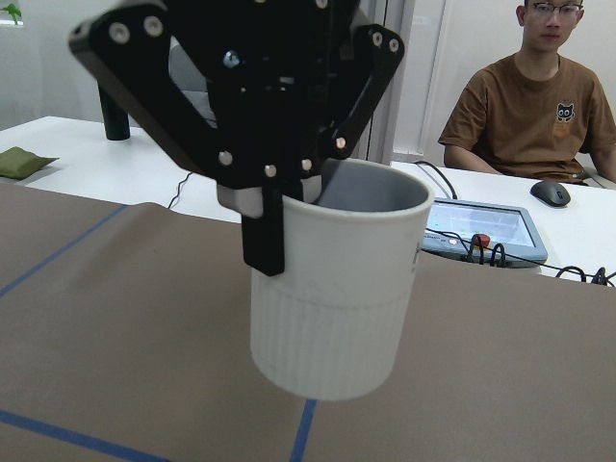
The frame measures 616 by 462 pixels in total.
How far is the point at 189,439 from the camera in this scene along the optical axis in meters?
0.382

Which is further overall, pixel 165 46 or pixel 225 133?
pixel 225 133

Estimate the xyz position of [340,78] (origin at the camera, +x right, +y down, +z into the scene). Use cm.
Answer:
(1.4, -6.7, 19.9)

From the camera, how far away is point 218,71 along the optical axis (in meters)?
0.158

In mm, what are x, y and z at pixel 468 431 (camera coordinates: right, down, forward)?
(144, 183, 402)

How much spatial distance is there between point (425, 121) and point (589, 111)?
96.6 centimetres

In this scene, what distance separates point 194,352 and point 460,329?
0.995 ft

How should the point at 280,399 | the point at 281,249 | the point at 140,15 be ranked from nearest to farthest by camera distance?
the point at 140,15 → the point at 281,249 → the point at 280,399

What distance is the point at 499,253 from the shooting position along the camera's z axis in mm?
753

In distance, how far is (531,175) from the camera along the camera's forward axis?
5.172 feet

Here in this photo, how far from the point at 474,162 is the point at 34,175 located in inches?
51.83

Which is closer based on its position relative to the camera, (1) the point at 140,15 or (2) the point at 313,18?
(1) the point at 140,15

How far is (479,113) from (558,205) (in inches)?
23.10

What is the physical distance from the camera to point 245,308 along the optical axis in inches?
21.16

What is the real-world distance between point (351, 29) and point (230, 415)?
1.130 feet

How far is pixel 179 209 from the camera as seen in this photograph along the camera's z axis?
98.4 cm

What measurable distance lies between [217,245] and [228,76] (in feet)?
1.694

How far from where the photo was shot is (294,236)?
0.195 meters

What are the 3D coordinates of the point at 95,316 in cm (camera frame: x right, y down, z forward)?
(-24.5, 10.0, 51.1)

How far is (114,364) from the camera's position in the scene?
45.1cm

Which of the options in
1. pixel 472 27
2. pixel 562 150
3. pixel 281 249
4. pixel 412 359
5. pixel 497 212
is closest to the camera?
pixel 281 249

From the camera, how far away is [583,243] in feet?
3.060

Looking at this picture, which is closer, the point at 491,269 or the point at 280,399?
the point at 280,399
